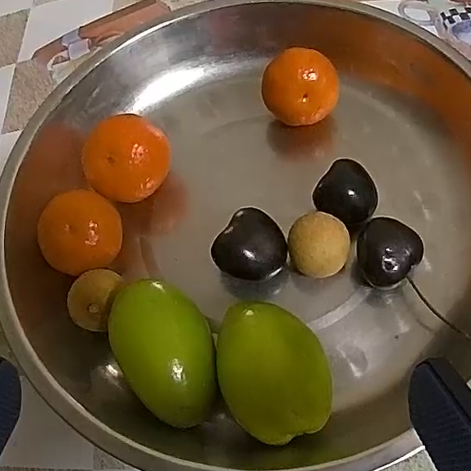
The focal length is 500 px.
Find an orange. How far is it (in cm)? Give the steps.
Location: (124, 153)
Opposite edges: (90, 133), (161, 183)
Apparent size = sqrt((161 - 90)^2 + (183 - 133)^2) = 87 px
Actual size ≈ 4.0 cm
Distance from the camera = focal length * actual size / apparent size = 500 * 4.0 / 87 = 23.0 cm
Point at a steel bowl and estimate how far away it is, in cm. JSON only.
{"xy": [448, 157], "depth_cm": 21.7}
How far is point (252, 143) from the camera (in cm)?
24.4
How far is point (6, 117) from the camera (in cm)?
28.5
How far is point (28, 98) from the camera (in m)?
0.290
